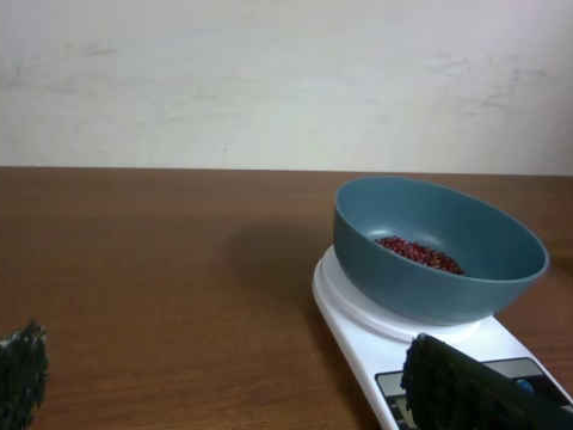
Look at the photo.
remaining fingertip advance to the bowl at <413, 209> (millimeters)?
290 millimeters
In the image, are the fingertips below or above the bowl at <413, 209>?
Below
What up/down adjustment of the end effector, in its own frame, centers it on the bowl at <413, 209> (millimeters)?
98 millimeters down
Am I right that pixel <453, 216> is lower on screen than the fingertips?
No
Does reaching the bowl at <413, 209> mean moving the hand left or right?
Right
